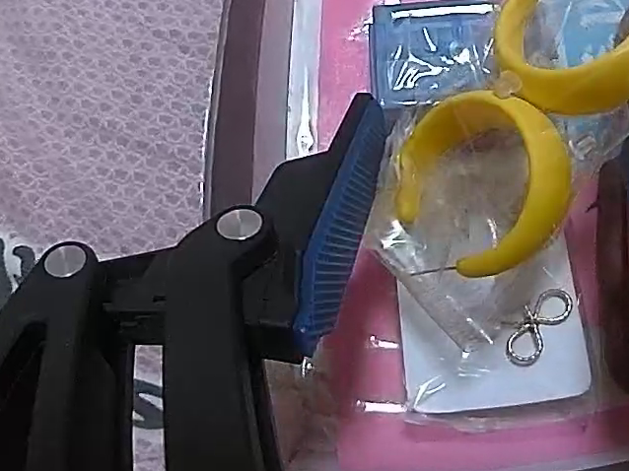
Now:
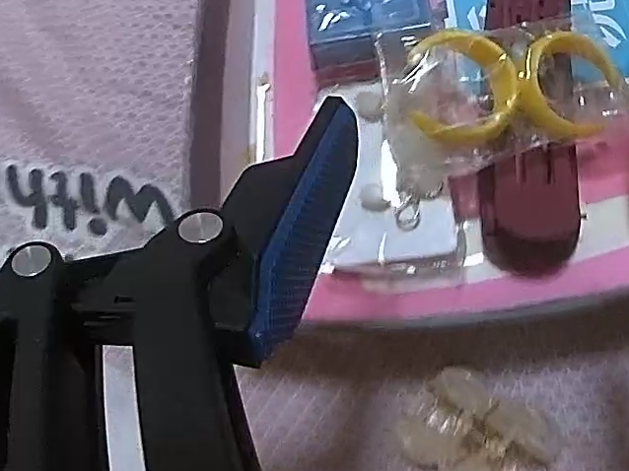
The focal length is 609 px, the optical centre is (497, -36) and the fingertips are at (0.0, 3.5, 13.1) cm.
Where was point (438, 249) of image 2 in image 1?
[560, 390]
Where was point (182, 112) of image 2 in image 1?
[192, 173]
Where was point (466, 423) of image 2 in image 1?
out of view
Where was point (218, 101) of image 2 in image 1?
[247, 153]
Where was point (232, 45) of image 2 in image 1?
[264, 77]
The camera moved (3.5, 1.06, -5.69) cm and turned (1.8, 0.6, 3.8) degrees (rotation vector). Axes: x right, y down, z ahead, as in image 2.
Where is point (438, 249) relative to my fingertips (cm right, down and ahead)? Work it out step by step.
Same point in image 1: (560, 390)
Lens distortion: too large to triangulate
Estimated depth ≈ 16.3 cm
Right of the camera ≈ -1.7 cm
Down from the camera ≈ 8.3 cm
Offset = (right, down, depth) − fingertips = (-1.7, 8.3, 16.3) − (0.0, 3.5, 13.1) = (-1.7, 4.8, 3.2) cm
Would the fingertips close on that exact spot? no
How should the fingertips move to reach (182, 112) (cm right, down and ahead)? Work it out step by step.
Same point in image 1: (192, 173)
Lens distortion: noticeable, but triangulation still works here
Corrected for the turn = (192, 173) rotated by (-1.8, -0.6, -3.8) degrees = (196, 216)
Disparity in y = 216 − 112 = 104 px
Pixels from centre = 216 − (-36) = 252 px
Depth = (focal length × move down − pixels from centre × move ahead) ÷ disparity = (609 × 1.06 − 252 × (-5.69)) ÷ 104 = (645.54 − (-1433.88)) ÷ 104 = 2079.42 ÷ 104 = 20.0 cm
Right of the camera ≈ -11.7 cm
Down from the camera ≈ 5.5 cm
Offset = (right, down, depth) − fingertips = (-11.7, 5.5, 20.0) − (0.0, 3.5, 13.1) = (-11.7, 2.0, 6.9) cm
Would the fingertips close on that exact spot? no
